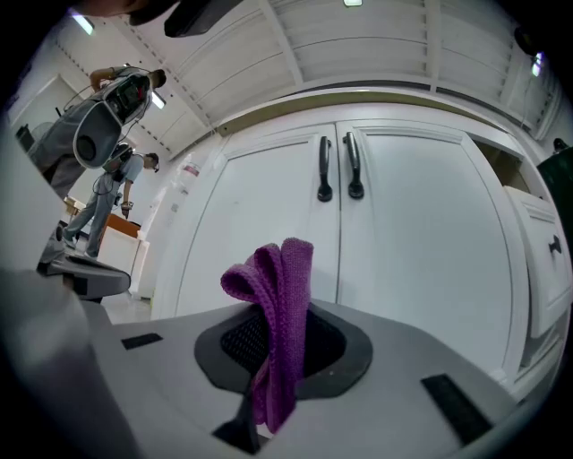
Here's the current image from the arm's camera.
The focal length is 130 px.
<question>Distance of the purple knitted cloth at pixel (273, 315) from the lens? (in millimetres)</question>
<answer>70mm</answer>
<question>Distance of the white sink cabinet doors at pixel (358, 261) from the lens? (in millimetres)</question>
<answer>118mm</answer>
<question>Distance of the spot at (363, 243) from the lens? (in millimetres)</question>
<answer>123mm</answer>
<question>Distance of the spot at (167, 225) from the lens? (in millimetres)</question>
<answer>826mm</answer>
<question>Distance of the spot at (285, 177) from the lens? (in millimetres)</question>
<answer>195mm</answer>
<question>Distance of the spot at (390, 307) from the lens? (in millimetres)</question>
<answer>93mm</answer>
